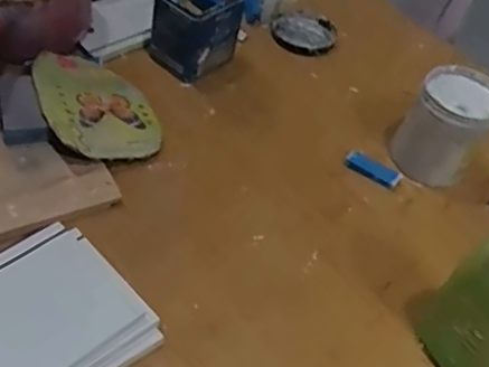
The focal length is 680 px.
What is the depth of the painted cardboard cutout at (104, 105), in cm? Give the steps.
Edges: (32, 78), (161, 143)
Actual size ≈ 18.5 cm
Size in pixels = √((161 − 32)² + (143 − 78)²) = 144 px
Depth = focal length × actual size / size in pixels = 680 × 18.5 / 144 = 87.4 cm
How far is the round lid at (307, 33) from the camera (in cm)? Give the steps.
Edges: (270, 23), (335, 43)
Actual size ≈ 10.7 cm
Size in pixels = √((335 − 270)² + (43 − 23)²) = 68 px
Depth = focal length × actual size / size in pixels = 680 × 10.7 / 68 = 107.0 cm
